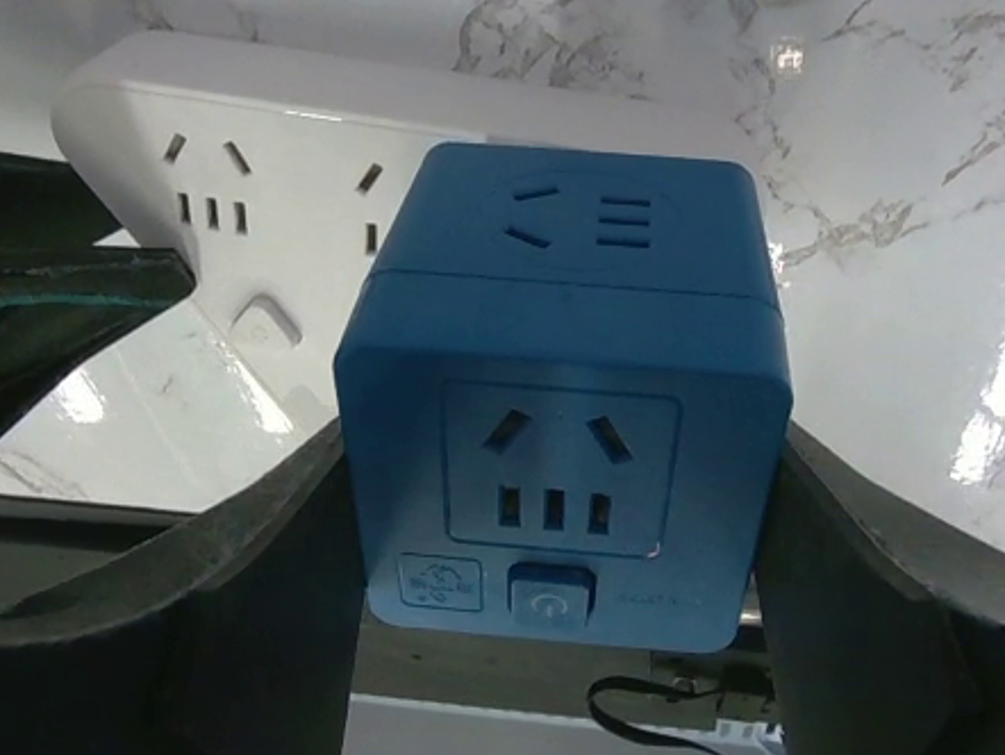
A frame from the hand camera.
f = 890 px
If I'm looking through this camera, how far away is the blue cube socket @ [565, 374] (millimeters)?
around 111 mm
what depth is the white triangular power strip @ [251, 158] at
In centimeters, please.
around 18.4 cm
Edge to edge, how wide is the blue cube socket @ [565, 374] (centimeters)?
around 5.8 cm
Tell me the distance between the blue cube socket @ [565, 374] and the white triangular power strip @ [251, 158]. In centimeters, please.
around 10.5 cm
